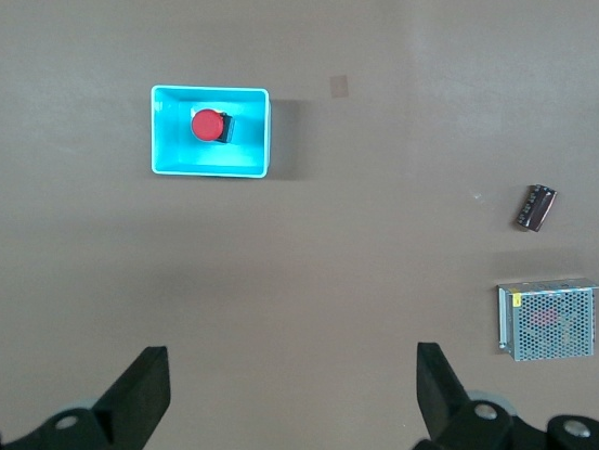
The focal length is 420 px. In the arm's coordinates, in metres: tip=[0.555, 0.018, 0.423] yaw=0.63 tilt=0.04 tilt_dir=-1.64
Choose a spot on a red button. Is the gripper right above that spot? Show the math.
Red button: pixel (208, 125)
Where the gripper would land: (323, 202)
Offset right in the picture ≈ -0.133 m
Offset up in the picture ≈ 0.107 m
Picture right, in the arm's axes = (cos(yaw), sin(yaw)) = (cos(0.63), sin(0.63)) = (0.808, 0.589)
Picture up, in the arm's axes = (-sin(yaw), cos(yaw)) = (-0.589, 0.808)
Move = offset right × picture right + offset up × picture up = -0.133 × (0.808, 0.589) + 0.107 × (-0.589, 0.808) = (-0.170, 0.008) m
Goal = tip + move = (0.555, 0.018) + (-0.170, 0.008) = (0.385, 0.026) m
Distance to move = √((-0.170)² + 0.008²) = 0.170 m
Lined up (within 0.02 m)? 0.170 ≥ 0.02, so no
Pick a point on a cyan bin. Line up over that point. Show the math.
Cyan bin: pixel (210, 171)
Where the gripper would land: (323, 202)
Offset right in the picture ≈ -0.139 m
Offset up in the picture ≈ 0.051 m
Picture right, in the arm's axes = (cos(yaw), sin(yaw)) = (cos(0.63), sin(0.63)) = (0.808, 0.589)
Picture up, in the arm's axes = (-sin(yaw), cos(yaw)) = (-0.589, 0.808)
Move = offset right × picture right + offset up × picture up = -0.139 × (0.808, 0.589) + 0.051 × (-0.589, 0.808) = (-0.142, -0.041) m
Goal = tip + move = (0.555, 0.018) + (-0.142, -0.041) = (0.413, -0.023) m
Distance to move = √((-0.142)² + (-0.041)²) = 0.148 m
Lined up already (within 0.02 m)? 0.148 ≥ 0.02, so no
